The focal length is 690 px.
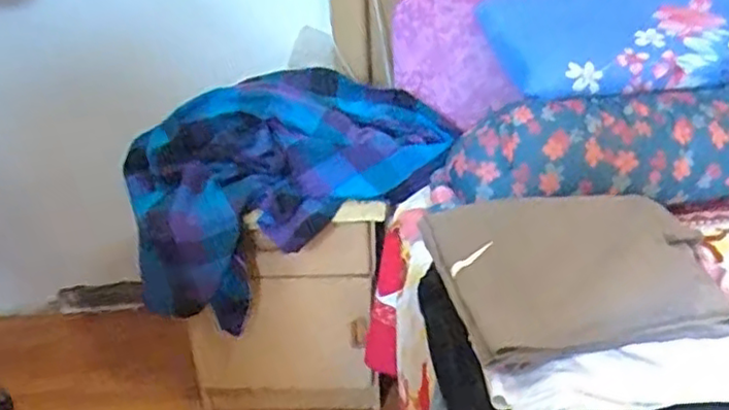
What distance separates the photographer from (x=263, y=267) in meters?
1.177

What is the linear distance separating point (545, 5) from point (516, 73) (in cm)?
13.9

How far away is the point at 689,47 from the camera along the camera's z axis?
105.4 cm

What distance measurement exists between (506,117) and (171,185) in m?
0.588

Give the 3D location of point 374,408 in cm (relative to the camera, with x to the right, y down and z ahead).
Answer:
(2.1, 41.2, 137.6)

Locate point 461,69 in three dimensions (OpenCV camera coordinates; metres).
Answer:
(0.177, -0.247, 1.254)

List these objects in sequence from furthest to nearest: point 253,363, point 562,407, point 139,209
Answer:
1. point 253,363
2. point 139,209
3. point 562,407

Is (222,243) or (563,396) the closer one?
(563,396)

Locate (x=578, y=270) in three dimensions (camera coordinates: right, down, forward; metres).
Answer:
(0.239, 0.073, 0.761)

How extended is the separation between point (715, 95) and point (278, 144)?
0.685 m

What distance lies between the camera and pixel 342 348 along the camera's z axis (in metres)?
1.317

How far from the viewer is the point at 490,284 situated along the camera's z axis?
0.762 m

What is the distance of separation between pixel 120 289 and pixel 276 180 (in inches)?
30.06

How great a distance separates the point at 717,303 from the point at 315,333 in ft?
2.472

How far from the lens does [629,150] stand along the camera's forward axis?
0.965 meters

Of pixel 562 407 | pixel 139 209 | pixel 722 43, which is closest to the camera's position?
pixel 562 407

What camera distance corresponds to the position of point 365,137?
1.156 meters

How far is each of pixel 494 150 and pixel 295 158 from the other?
342 millimetres

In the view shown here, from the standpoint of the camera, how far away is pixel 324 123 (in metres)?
1.158

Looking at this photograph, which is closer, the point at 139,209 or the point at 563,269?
the point at 563,269

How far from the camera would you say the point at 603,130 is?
0.976 meters

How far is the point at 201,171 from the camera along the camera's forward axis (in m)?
1.154

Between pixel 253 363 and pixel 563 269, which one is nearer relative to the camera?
pixel 563 269
